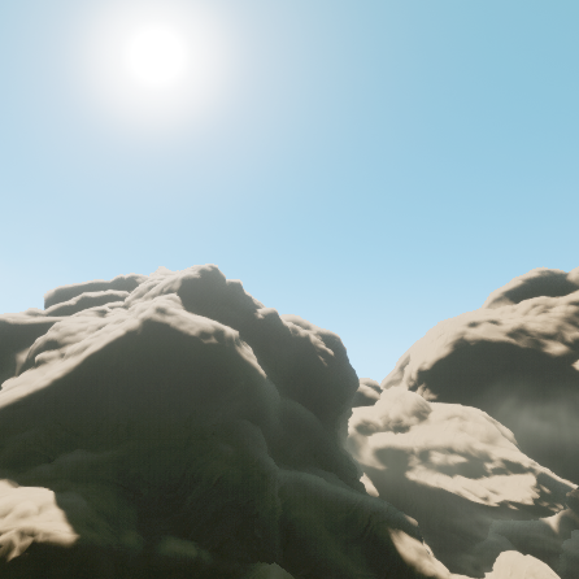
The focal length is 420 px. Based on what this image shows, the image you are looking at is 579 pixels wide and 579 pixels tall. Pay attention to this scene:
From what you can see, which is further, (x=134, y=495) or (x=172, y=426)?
(x=172, y=426)

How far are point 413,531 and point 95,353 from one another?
32.3m

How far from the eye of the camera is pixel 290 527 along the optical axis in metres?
34.5

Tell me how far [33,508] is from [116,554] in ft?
17.5

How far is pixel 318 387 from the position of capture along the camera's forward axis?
56.0 meters

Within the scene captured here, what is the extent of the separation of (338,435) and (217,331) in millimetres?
27151

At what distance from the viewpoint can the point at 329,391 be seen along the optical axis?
2219 inches

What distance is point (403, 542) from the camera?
126ft

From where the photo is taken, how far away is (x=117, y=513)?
26.5m

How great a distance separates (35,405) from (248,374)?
1841 cm

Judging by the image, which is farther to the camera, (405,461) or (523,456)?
(405,461)

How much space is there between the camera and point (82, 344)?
36.2m

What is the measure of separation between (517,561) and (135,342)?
51.5 metres

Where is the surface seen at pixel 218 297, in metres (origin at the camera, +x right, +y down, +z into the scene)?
(-9.93, 1.21, 56.08)

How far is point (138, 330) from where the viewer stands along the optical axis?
3744 cm

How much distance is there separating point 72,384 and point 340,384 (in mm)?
36607

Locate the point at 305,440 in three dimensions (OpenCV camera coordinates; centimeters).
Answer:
(145, 1748, 5075)

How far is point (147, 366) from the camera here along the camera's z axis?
35583 millimetres

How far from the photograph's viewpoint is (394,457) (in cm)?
8147

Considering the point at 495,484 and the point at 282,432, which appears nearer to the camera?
the point at 282,432

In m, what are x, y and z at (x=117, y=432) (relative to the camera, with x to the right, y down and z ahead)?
(-13.88, 11.45, 32.95)

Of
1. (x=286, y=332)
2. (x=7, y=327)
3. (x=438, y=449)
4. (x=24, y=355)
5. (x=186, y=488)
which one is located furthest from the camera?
(x=438, y=449)

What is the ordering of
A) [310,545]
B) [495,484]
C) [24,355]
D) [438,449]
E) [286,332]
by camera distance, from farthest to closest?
[438,449], [495,484], [286,332], [24,355], [310,545]
